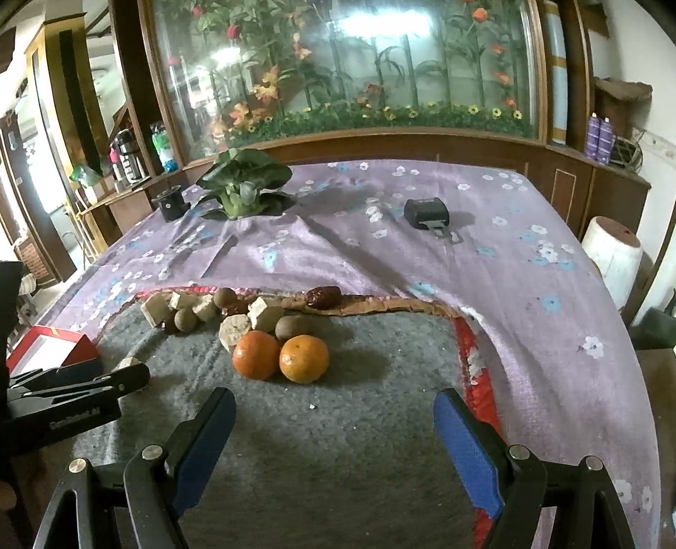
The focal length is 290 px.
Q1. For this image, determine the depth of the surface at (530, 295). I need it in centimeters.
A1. 22.8 centimeters.

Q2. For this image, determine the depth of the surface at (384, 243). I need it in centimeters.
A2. 33.0 centimeters.

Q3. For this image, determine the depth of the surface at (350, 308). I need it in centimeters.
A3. 23.4 centimeters.

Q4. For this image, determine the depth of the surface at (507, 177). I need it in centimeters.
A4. 46.9 centimeters.

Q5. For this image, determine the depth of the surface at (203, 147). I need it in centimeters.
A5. 135.1 centimeters.

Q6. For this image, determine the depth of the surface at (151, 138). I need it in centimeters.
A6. 130.0 centimeters.

